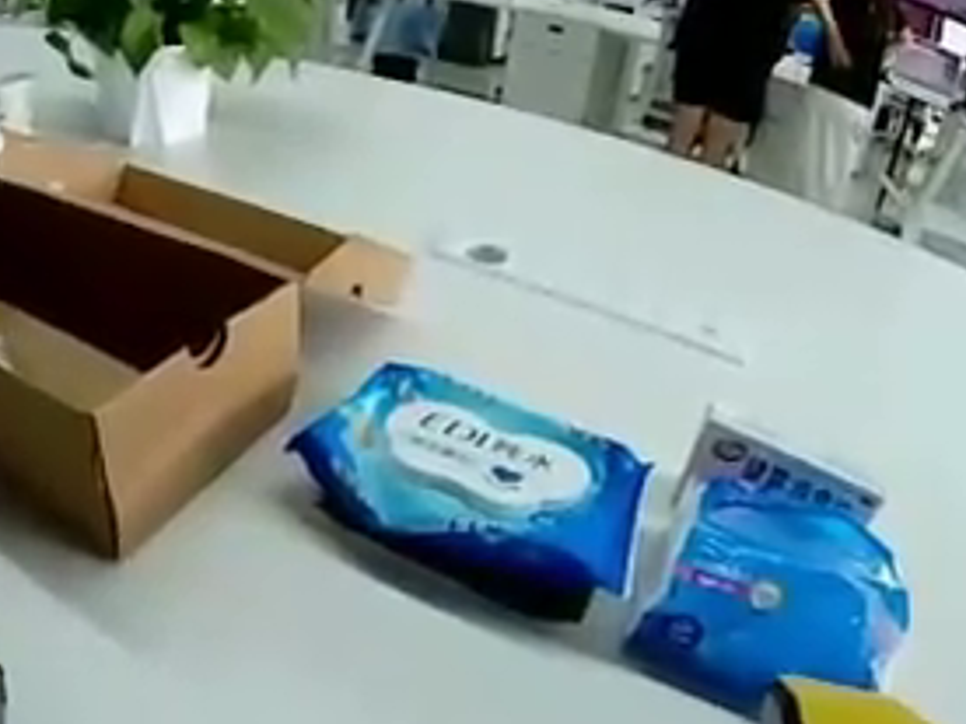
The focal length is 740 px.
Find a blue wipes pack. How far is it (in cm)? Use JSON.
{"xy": [519, 501], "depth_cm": 33.6}
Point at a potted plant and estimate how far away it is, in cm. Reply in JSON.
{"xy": [162, 1], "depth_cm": 73.6}
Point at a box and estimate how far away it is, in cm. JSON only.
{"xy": [148, 334], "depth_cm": 47.2}
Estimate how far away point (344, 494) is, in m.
0.355
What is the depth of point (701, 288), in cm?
67.9
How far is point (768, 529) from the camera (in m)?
0.308
